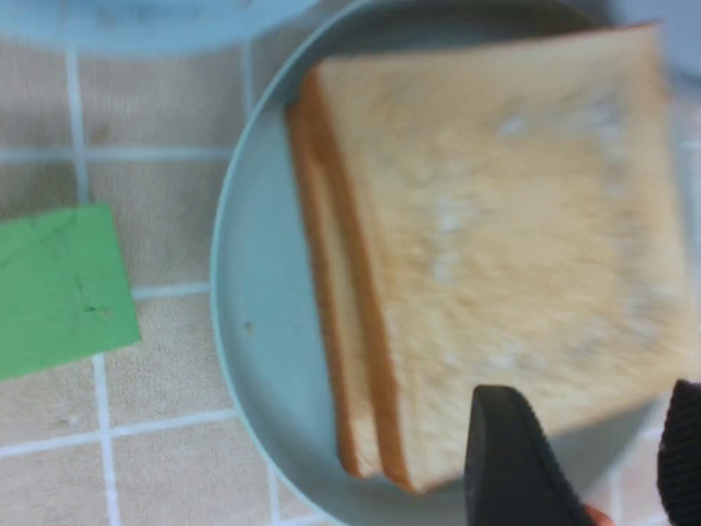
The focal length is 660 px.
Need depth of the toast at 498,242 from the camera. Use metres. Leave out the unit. 0.184
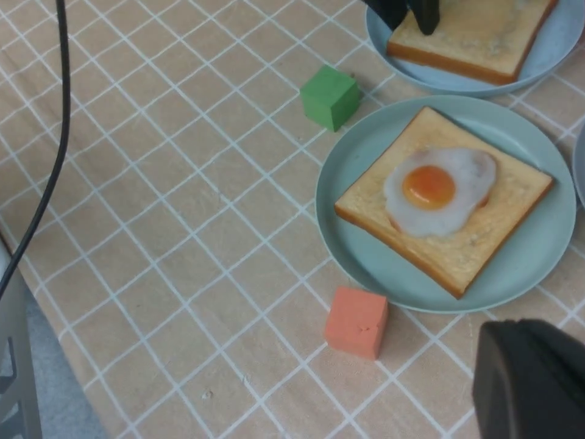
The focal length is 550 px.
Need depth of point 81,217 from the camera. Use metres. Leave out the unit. 0.484
